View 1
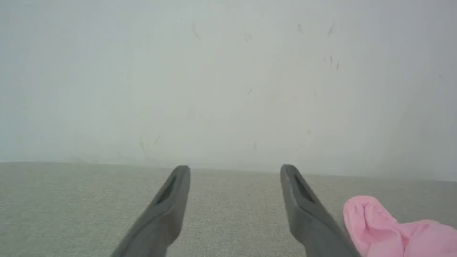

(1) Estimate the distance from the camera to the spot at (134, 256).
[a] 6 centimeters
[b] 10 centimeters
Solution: [a] 6 centimeters
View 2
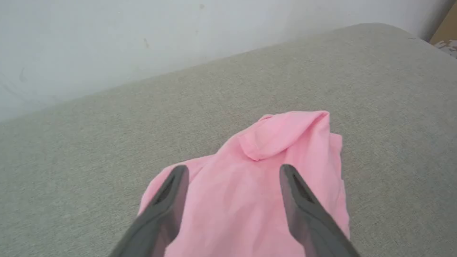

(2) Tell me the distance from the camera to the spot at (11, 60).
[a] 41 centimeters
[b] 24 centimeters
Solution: [a] 41 centimeters
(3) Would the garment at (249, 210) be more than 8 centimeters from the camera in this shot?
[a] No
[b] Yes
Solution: [b] Yes
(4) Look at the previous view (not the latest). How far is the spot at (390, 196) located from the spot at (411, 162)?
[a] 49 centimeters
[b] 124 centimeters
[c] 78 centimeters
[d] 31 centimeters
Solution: [d] 31 centimeters
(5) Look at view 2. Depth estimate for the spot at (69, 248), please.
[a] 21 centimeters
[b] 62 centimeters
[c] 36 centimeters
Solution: [a] 21 centimeters
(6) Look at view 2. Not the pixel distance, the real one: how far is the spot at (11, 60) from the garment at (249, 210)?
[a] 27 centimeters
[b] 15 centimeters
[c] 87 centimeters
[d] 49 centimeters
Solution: [d] 49 centimeters
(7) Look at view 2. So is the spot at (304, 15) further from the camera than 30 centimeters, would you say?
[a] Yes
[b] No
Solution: [a] Yes
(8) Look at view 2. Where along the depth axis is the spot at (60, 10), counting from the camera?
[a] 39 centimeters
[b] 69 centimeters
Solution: [a] 39 centimeters
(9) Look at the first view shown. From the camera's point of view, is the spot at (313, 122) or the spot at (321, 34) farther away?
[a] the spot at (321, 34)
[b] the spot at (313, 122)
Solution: [b] the spot at (313, 122)
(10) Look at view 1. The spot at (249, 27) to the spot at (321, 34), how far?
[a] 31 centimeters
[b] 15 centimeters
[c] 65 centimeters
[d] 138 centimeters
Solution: [b] 15 centimeters
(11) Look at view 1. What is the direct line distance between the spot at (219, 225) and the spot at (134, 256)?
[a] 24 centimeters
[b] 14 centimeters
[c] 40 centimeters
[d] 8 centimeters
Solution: [a] 24 centimeters
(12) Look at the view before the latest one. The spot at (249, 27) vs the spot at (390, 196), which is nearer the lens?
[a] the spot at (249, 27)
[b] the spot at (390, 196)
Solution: [b] the spot at (390, 196)
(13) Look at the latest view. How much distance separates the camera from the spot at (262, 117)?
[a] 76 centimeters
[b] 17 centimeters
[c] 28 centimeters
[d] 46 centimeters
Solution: [c] 28 centimeters
